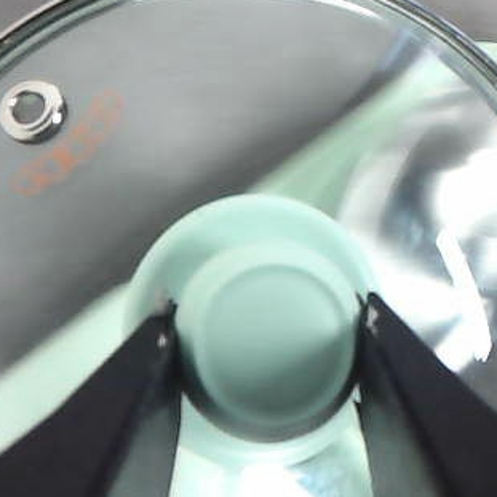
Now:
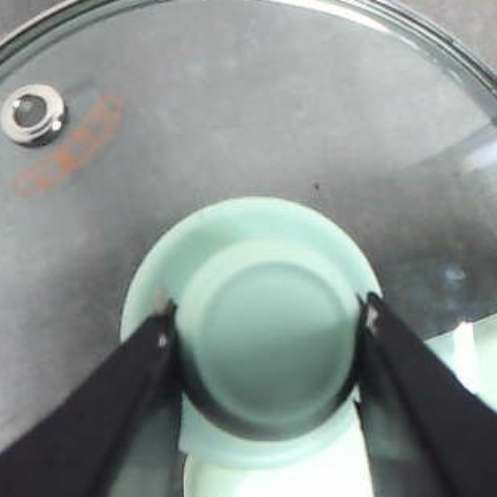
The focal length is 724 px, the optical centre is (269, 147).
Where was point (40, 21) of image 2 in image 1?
moved
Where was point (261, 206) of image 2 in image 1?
moved
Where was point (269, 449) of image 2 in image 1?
moved
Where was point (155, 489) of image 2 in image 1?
on the gripper
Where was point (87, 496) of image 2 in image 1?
on the gripper
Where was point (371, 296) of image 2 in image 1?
on the gripper
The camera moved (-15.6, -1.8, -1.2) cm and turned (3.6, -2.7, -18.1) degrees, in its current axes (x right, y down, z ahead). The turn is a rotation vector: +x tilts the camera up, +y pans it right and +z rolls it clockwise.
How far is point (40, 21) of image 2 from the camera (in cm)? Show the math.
Match in image 1: it moved, so can't triangulate
Depth ≈ 14.8 cm
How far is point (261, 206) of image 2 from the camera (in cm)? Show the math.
Match in image 1: it moved, so can't triangulate
Depth ≈ 12.4 cm
